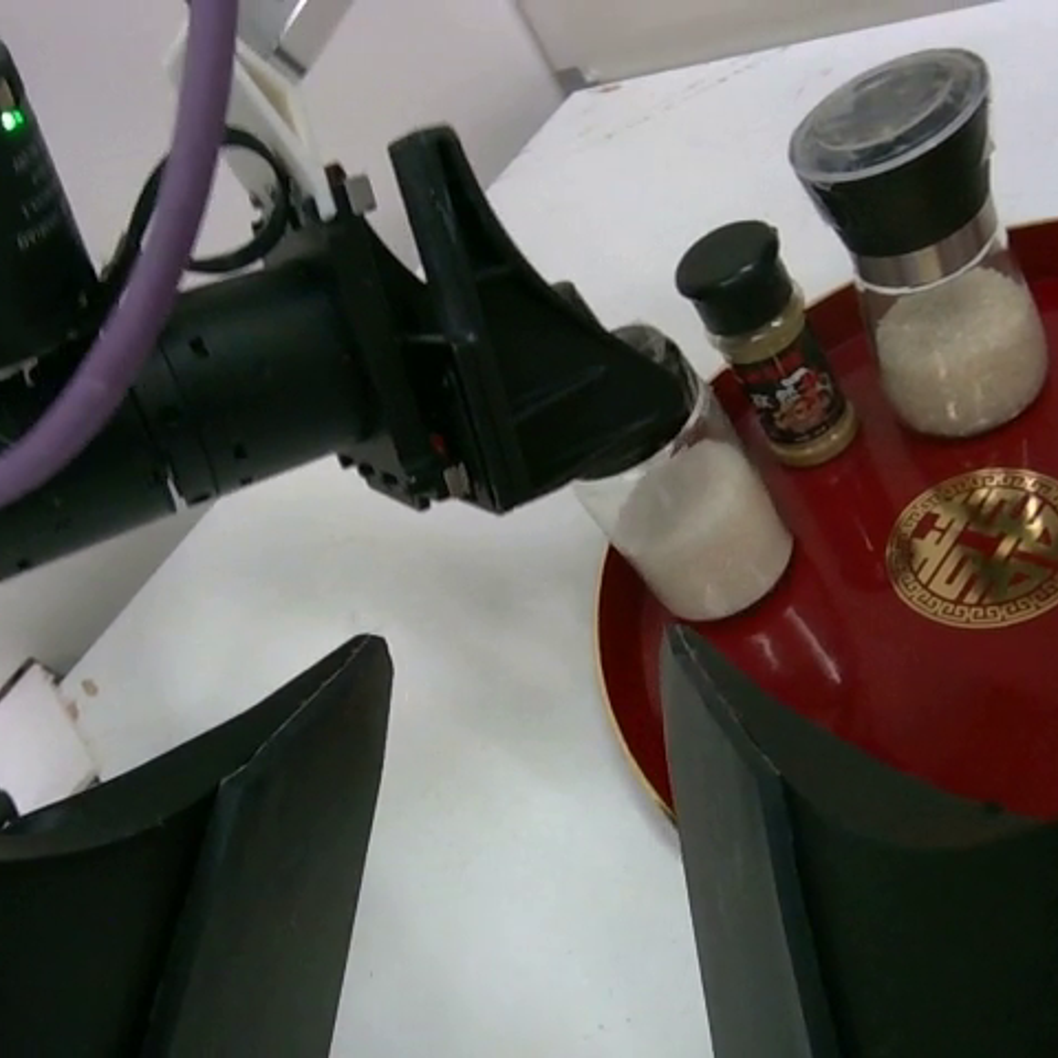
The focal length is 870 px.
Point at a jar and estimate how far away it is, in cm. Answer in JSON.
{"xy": [889, 155], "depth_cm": 26.3}
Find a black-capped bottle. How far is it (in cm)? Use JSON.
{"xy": [732, 274], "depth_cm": 31.5}
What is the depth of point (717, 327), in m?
0.336
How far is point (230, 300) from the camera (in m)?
0.224
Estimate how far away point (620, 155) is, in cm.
68.1
